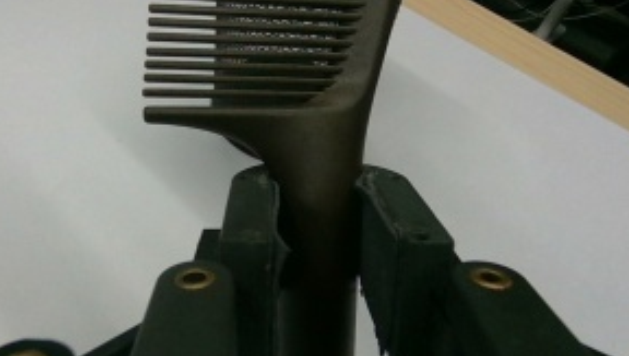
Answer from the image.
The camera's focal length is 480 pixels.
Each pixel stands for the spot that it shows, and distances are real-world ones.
The distance of the spot at pixel (145, 300) from the spot at pixel (584, 151) is about 26cm.
The range from the camera to the spot at pixel (429, 291) is 7cm.
The range from the camera to the spot at pixel (145, 300) is 19cm.
Measured point to point, the spot at pixel (407, 300) and the spot at pixel (319, 311) are 2cm apart.
The range from the camera to the spot at pixel (394, 212) is 8cm.
